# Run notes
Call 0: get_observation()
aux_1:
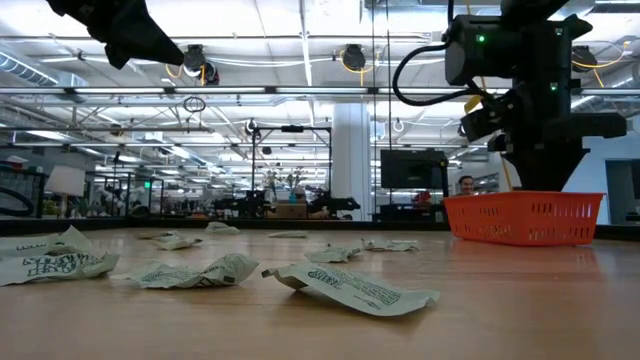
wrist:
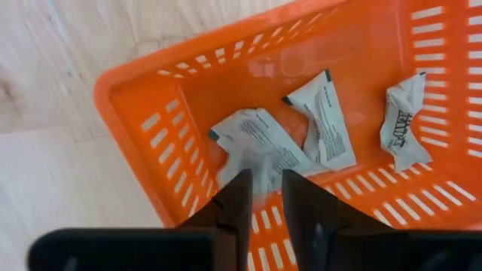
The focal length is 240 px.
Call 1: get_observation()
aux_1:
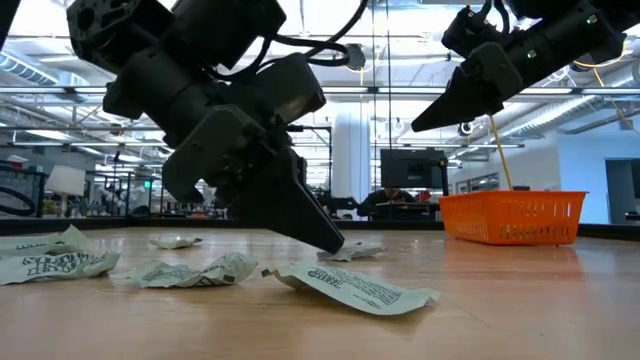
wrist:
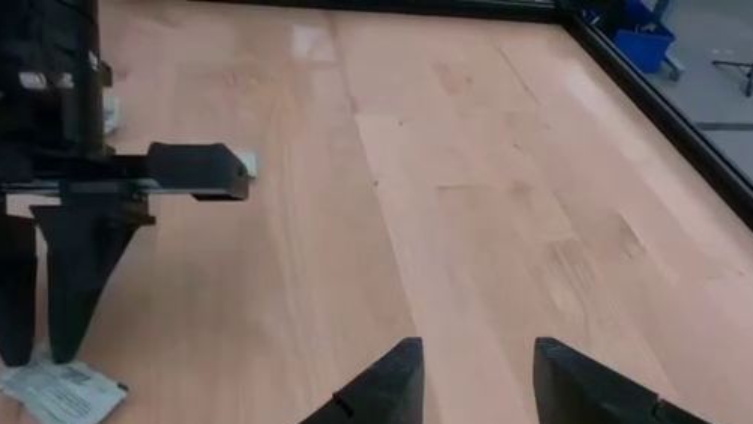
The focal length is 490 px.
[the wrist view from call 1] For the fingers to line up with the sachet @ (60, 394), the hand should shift 17.9 cm to the left.
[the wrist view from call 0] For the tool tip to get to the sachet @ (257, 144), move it 0.2 cm to the left, 0.3 cm up and 3.1 cm forward.
